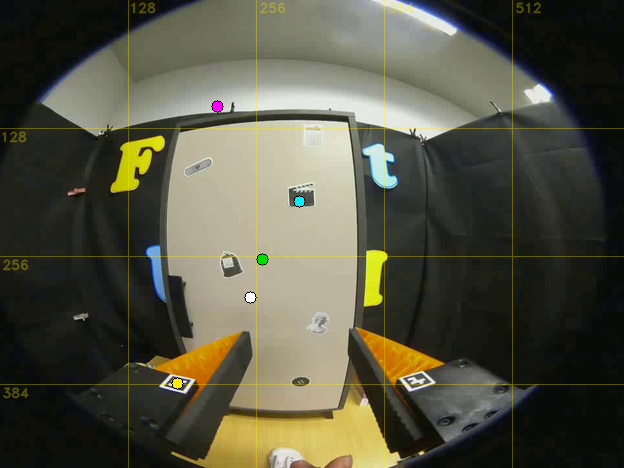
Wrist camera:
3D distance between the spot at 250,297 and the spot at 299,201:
22.4 cm
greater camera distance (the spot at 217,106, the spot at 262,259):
the spot at 217,106
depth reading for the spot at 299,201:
37.9 cm
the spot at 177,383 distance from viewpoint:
5.3 cm
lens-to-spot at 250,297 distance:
37.1 cm
